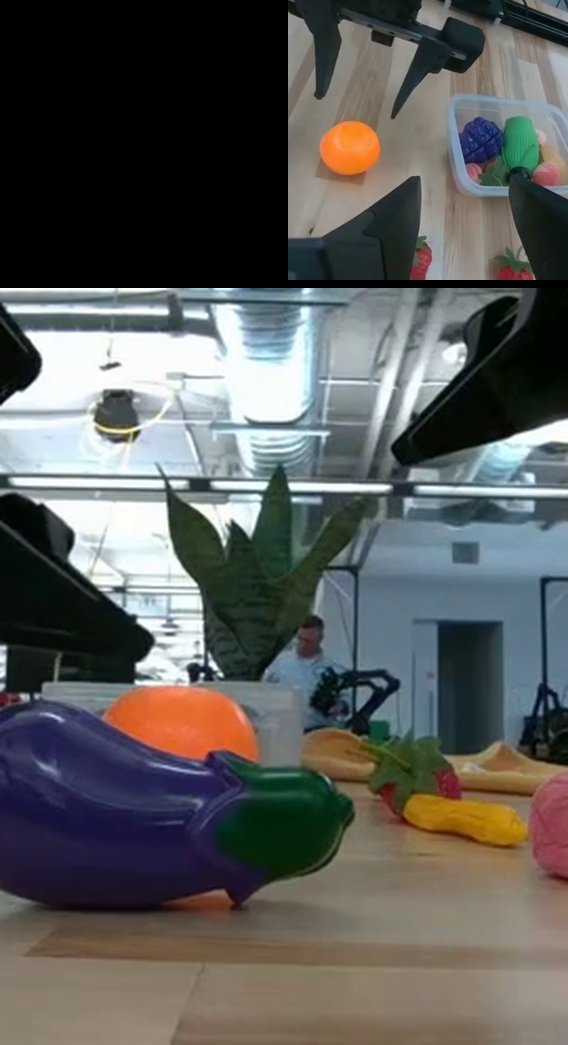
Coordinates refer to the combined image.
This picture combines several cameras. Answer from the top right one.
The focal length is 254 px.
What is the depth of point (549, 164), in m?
0.28
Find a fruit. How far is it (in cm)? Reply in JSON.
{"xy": [349, 146], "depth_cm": 22.3}
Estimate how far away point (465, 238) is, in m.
0.26
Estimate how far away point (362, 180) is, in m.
0.26
